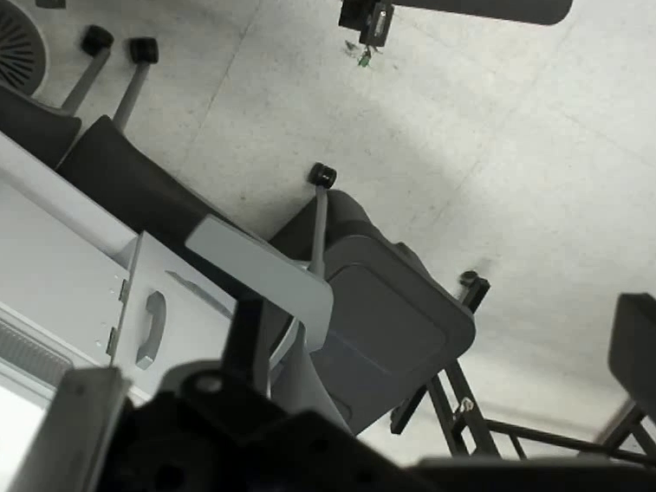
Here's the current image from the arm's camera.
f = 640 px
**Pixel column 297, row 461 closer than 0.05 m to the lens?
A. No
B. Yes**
A

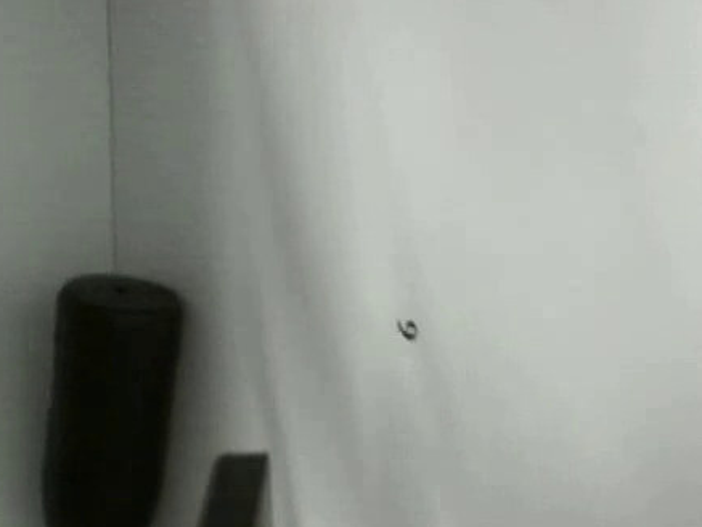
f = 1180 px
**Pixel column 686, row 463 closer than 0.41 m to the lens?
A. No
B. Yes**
B

